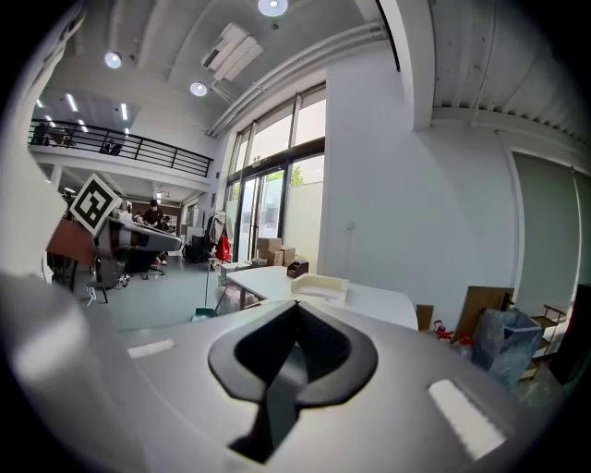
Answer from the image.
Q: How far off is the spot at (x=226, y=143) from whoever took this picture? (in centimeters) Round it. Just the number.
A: 407
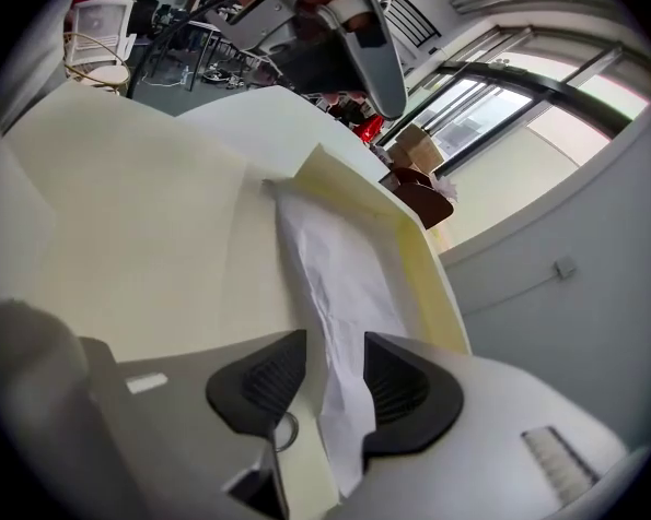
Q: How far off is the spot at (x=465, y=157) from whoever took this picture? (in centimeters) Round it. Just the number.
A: 109
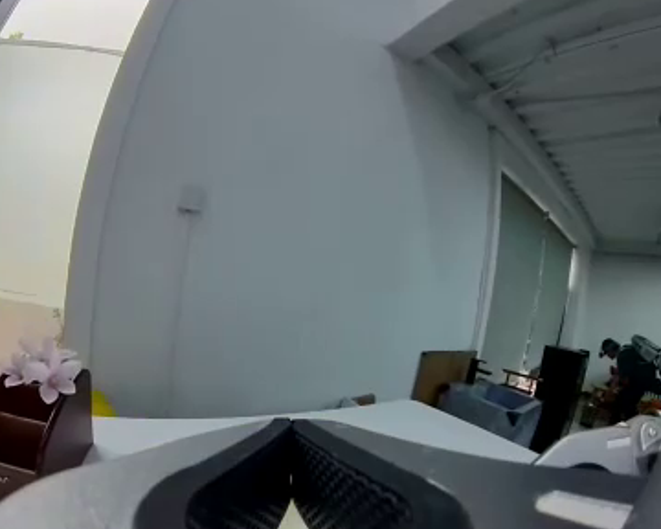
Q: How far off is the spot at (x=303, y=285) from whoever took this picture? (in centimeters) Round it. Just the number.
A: 113
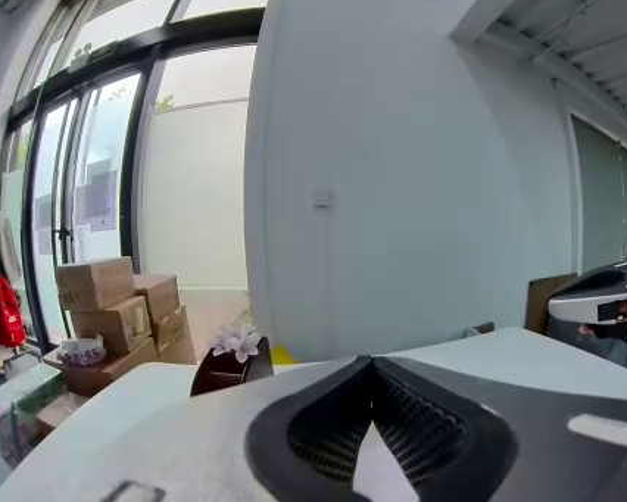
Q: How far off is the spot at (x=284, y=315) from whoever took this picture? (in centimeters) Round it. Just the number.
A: 109
